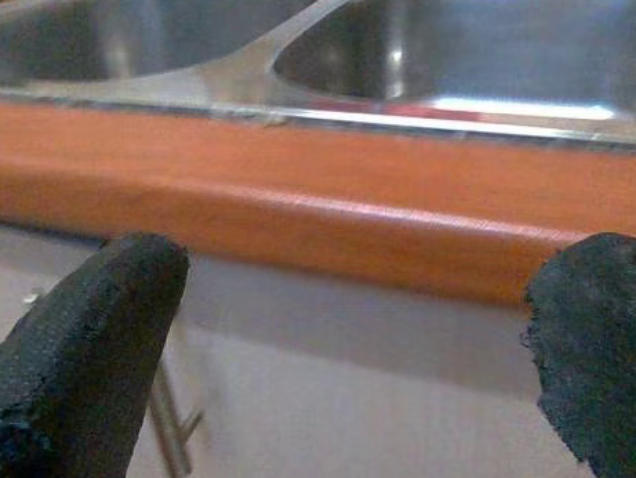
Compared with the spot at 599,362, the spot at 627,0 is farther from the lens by 44.5 centimeters.
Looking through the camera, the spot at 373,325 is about 25.6 centimeters away.
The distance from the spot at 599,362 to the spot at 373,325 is 17.8 centimeters.
